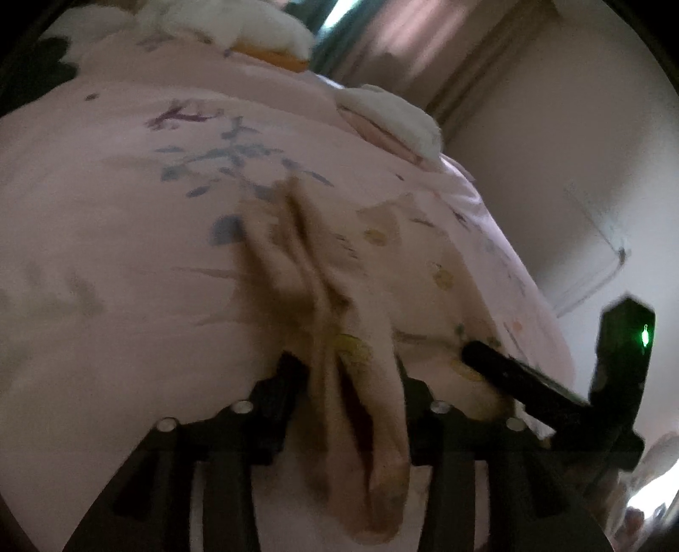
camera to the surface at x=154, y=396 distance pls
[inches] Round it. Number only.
3
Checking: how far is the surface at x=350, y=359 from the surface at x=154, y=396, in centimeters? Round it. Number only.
8
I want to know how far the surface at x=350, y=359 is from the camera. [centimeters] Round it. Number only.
10
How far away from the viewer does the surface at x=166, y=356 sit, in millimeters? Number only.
87
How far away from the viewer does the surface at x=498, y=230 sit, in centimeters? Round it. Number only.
70
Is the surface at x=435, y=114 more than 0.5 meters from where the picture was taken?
yep
